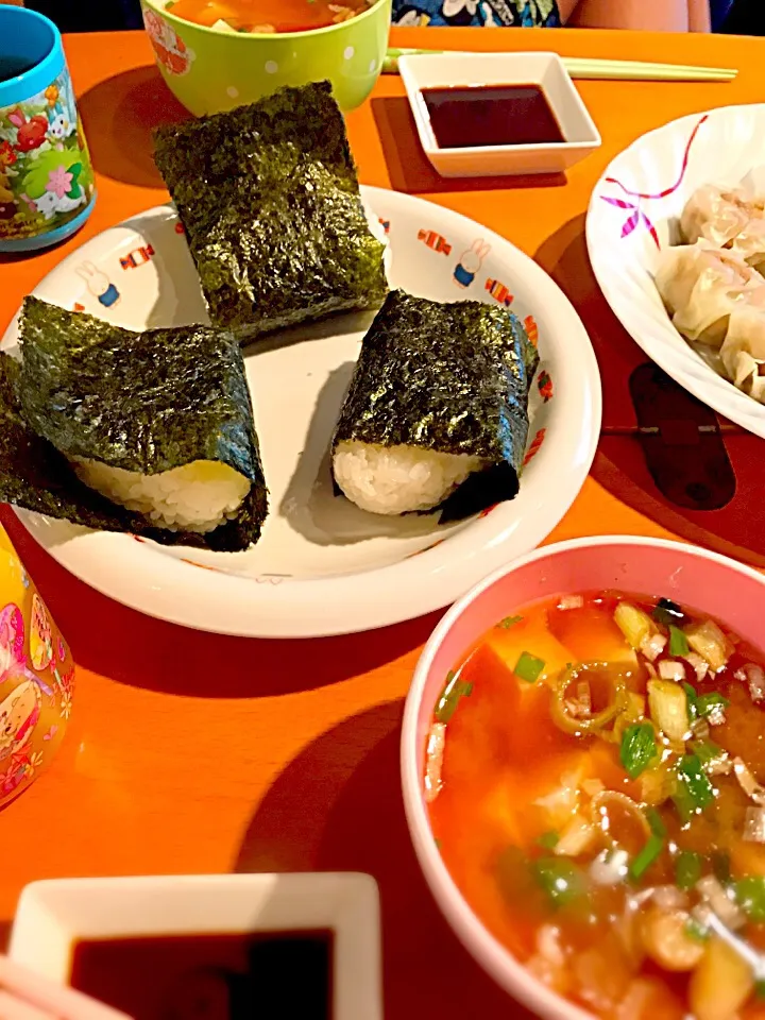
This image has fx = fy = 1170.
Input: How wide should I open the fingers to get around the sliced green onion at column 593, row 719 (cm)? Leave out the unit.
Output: 2.0
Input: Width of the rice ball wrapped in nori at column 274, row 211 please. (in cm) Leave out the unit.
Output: 7.8
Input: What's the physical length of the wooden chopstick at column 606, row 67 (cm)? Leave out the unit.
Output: 19.3
